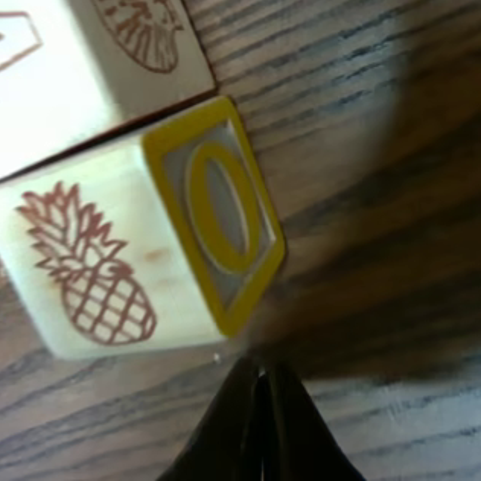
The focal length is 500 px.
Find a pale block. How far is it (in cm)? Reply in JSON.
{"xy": [134, 232], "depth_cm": 6.3}
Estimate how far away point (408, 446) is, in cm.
9.9
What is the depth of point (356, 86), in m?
0.078
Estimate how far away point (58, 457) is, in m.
0.139
